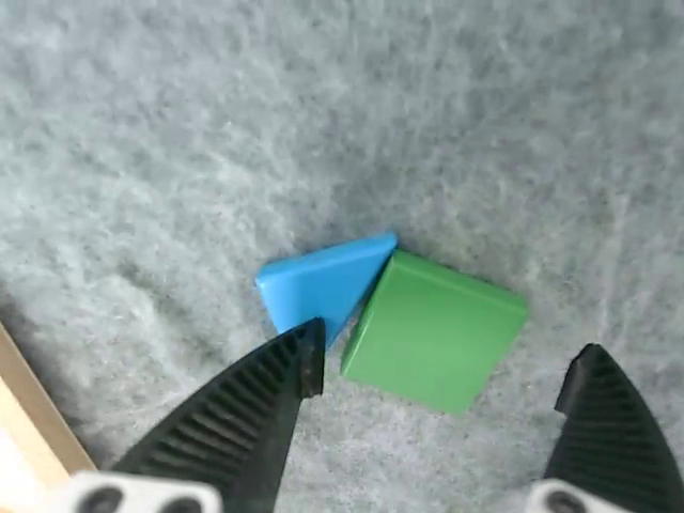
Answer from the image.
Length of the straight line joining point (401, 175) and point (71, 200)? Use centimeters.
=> ~7.8 centimeters
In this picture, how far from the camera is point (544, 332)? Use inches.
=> ~5.0 inches
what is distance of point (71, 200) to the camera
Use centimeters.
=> ~11.5 centimeters
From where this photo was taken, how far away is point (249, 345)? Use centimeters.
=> ~13.0 centimeters
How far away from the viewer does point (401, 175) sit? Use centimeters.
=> ~11.0 centimeters
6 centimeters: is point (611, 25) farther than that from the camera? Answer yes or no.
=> yes
